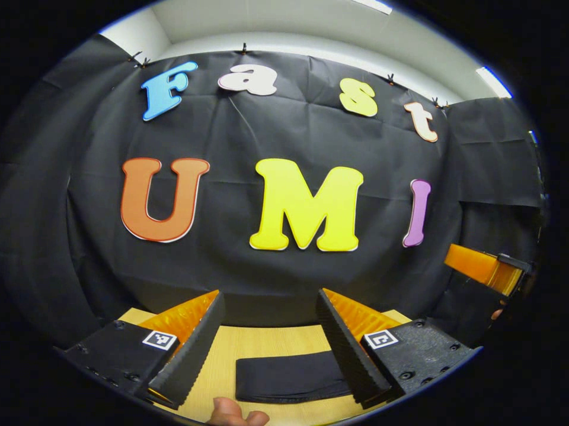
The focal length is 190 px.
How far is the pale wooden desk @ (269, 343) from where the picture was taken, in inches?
Somewhere near 20.6 inches.
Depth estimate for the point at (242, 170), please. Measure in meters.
About 0.558 meters from the camera.
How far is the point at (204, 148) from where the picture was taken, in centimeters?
I'd estimate 55.0 centimeters.
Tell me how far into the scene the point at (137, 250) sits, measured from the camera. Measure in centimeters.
It's 45.6 centimeters away.
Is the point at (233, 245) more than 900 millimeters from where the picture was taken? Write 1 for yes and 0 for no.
0
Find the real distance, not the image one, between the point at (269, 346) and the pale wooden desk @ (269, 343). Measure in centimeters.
Looks like 1.7 centimeters.
